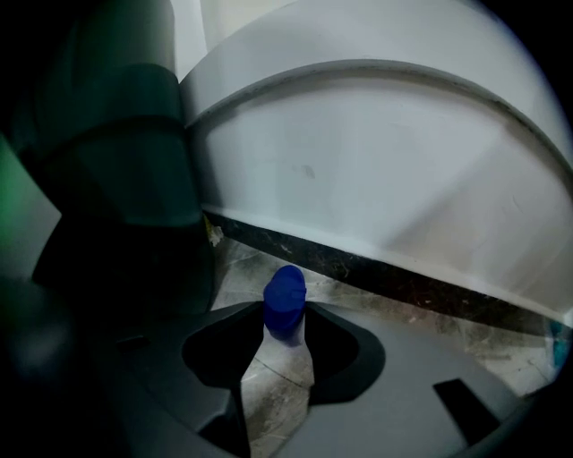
**Depth estimate for point 241,312, please. Roughly is fine. Reply in plain English.**
The estimated depth of point 241,312 from the camera is 81 mm.

